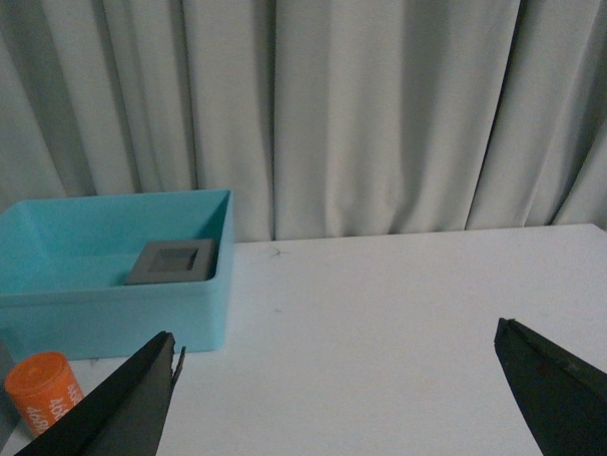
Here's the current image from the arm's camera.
[request] For 'the gripper does not have the orange cylinder at (42, 386) on its ___ side' to be inaccurate in the camera view, which word goes in the blank, left or right?
[reply] left
[request] If you stood in front of the camera, facing it, which way, right or left, would you turn your head to look straight at the orange cylinder at (42, 386)?
[reply] right
